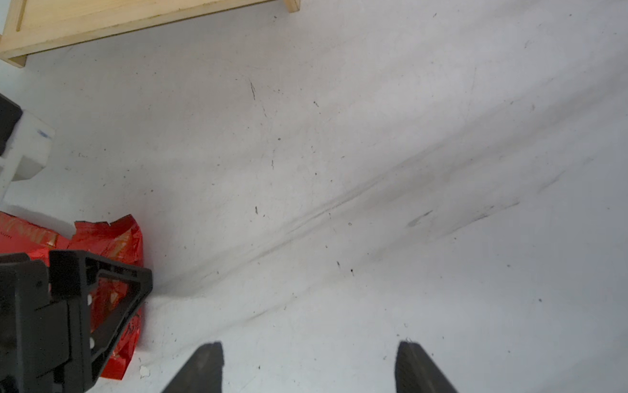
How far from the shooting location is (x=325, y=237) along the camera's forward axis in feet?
0.682

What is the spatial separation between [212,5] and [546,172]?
0.253m

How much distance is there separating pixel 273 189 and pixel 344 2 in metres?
0.142

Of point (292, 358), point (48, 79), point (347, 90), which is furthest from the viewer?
point (48, 79)

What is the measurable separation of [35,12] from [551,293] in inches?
18.55

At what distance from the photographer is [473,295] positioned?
0.181 meters

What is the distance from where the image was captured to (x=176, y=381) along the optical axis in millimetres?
80

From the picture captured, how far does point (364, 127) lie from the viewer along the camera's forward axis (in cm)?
21.5

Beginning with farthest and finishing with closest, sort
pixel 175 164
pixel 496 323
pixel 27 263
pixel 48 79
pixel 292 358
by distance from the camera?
pixel 48 79, pixel 175 164, pixel 292 358, pixel 496 323, pixel 27 263

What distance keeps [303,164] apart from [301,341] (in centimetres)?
10.5

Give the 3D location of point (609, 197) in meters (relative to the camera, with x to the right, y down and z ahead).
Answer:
(0.156, 0.000, 0.172)

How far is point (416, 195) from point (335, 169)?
0.177 feet

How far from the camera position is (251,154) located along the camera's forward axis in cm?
23.3

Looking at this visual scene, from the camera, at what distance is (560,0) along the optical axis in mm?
196

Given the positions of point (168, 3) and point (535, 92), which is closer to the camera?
point (535, 92)

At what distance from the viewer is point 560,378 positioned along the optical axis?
0.165 metres

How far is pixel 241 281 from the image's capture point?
217mm

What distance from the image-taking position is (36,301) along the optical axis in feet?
0.471

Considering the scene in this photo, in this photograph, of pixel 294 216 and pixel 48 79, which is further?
pixel 48 79

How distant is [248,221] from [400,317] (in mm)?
112

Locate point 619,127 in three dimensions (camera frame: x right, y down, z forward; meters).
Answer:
(0.167, -0.035, 0.176)

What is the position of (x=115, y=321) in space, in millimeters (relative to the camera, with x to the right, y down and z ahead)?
(-116, 68, 191)
